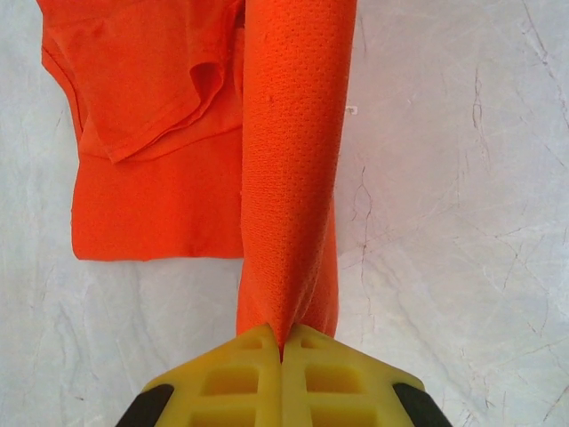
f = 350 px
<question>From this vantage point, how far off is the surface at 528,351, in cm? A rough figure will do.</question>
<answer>Approx. 20 cm</answer>
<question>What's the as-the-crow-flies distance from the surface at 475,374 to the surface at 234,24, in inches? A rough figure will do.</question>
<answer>Approx. 11 in</answer>
